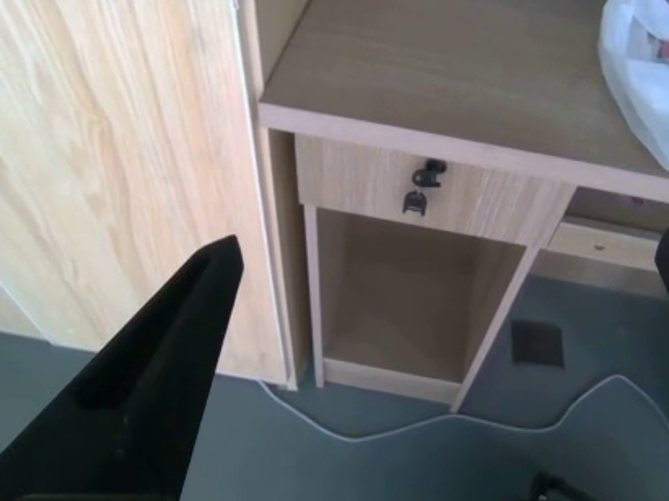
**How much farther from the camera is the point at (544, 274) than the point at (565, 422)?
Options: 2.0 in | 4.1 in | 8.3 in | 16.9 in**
8.3 in

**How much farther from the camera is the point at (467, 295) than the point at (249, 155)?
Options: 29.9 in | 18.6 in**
18.6 in

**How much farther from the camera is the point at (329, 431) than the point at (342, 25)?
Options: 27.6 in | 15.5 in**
15.5 in

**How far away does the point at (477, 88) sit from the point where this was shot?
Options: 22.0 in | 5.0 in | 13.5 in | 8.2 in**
22.0 in

